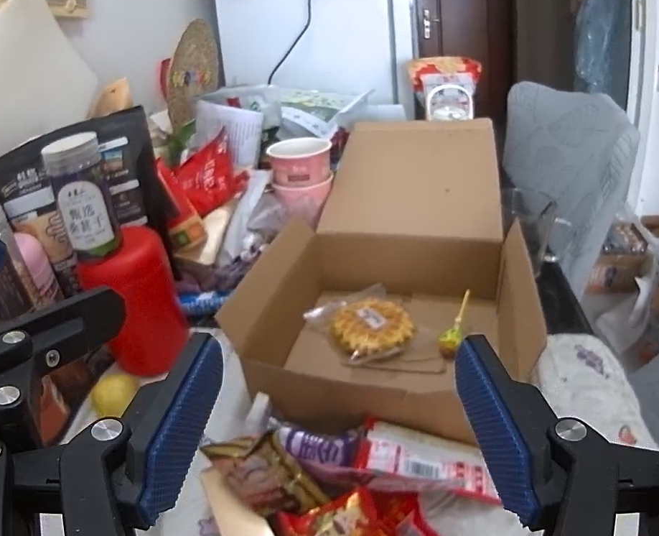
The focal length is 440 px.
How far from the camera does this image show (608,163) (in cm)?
55.2

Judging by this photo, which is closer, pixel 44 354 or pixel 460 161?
pixel 44 354

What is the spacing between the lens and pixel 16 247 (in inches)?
13.79

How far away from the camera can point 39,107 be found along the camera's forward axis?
1.695 feet

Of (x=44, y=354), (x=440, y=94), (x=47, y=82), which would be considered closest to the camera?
(x=44, y=354)

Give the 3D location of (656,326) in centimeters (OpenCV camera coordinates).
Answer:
(115.0, 24.1, 124.8)

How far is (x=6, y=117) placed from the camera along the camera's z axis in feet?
1.492

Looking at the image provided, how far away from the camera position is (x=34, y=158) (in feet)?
1.426

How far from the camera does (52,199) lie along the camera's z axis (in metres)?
0.456

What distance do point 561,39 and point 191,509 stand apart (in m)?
3.258

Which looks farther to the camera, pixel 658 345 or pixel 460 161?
pixel 658 345

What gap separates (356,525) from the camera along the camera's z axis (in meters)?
0.260

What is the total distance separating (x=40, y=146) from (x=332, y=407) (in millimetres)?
437

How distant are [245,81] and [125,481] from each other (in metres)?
1.161

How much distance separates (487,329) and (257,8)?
94.4 centimetres

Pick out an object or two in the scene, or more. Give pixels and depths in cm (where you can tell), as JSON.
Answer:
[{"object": "purple wrapper", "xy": [319, 446], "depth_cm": 33.2}, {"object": "wrapped waffle snack", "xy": [371, 324], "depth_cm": 47.2}, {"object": "lollipop", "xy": [450, 342]}, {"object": "open cardboard box", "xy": [348, 392], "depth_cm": 33.8}]

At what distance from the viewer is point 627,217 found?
1.633m

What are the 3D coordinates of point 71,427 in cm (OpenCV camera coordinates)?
(-26.7, 17.3, 38.4)
